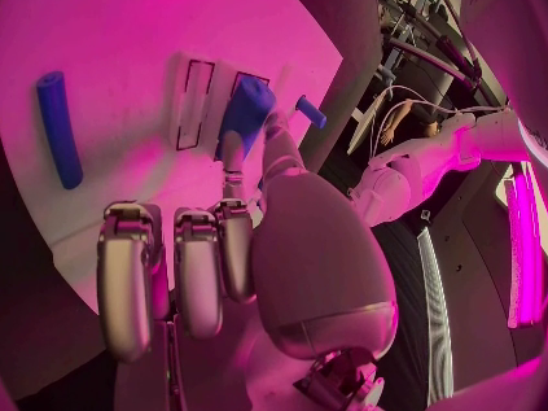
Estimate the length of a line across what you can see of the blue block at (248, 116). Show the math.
Actual span ≈ 2.9 cm
Endpoints: (227, 109), (264, 122)
Span in pixels = √((264 - 227)² + (122 - 109)²) = 39 px
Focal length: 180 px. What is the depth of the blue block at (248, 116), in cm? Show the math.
Distance = focal length · actual span / span in pixels = 180 · 2.9 / 39 = 13.4 cm
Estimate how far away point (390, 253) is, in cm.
139.3
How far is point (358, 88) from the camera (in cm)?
46.9
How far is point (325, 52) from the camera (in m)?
0.213
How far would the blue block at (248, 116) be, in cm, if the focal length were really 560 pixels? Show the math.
Distance = focal length · actual span / span in pixels = 560 · 2.9 / 39 = 41.6 cm
